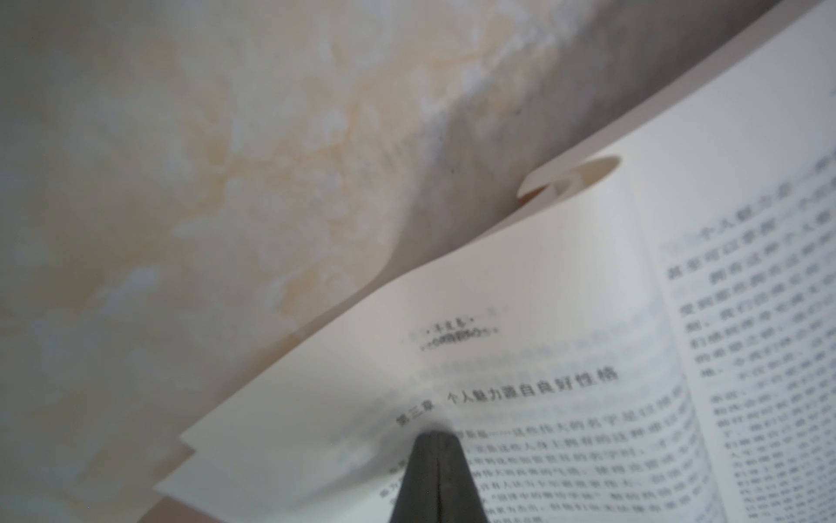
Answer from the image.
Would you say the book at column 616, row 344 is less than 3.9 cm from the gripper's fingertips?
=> no
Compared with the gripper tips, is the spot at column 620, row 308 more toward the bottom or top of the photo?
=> top
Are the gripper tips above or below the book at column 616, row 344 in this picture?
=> below
